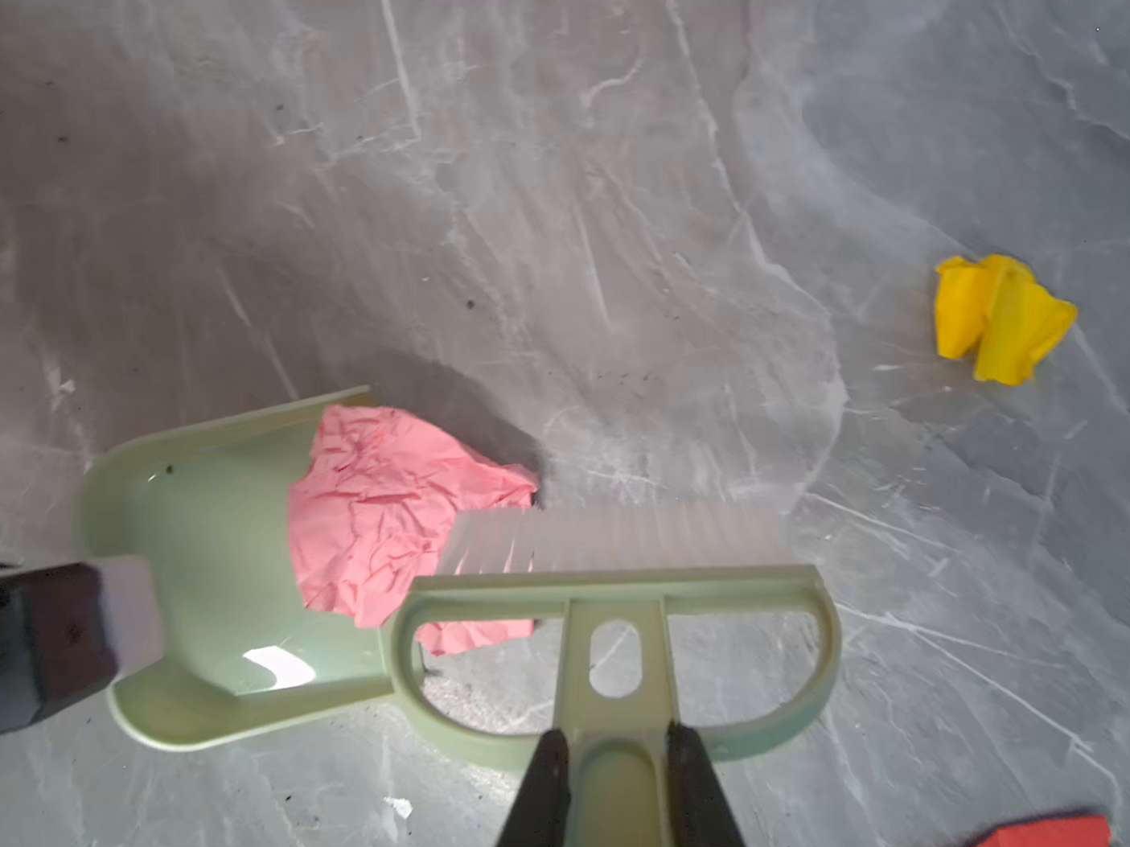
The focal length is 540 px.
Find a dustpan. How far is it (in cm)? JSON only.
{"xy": [183, 498], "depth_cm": 25.8}
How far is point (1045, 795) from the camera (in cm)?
23.0
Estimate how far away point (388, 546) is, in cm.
22.4
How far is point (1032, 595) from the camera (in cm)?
23.6
